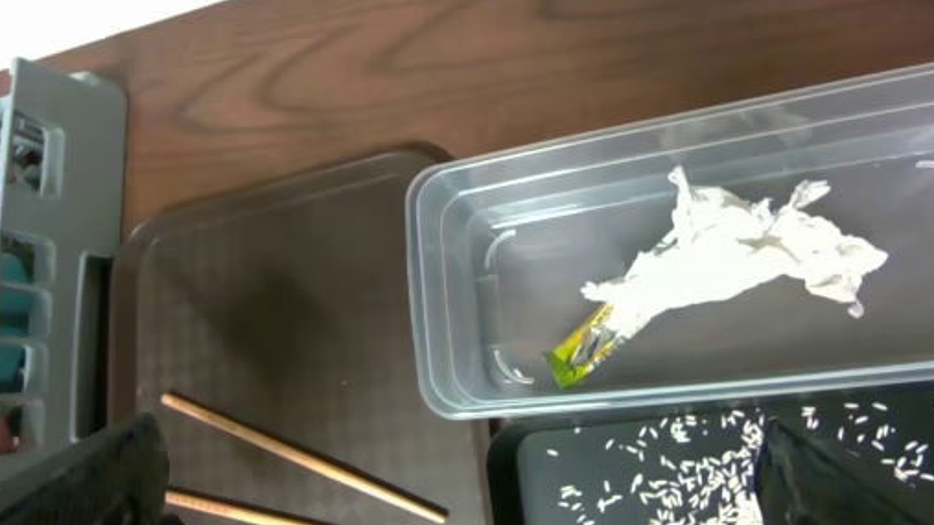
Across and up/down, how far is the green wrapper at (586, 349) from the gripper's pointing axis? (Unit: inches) 2.9 in right and 4.7 in down
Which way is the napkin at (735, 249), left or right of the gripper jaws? right
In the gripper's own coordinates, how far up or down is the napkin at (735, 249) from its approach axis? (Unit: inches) 2.3 in down
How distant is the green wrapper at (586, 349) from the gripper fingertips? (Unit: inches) 10.1 in
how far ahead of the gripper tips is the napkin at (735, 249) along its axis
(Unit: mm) 213 mm
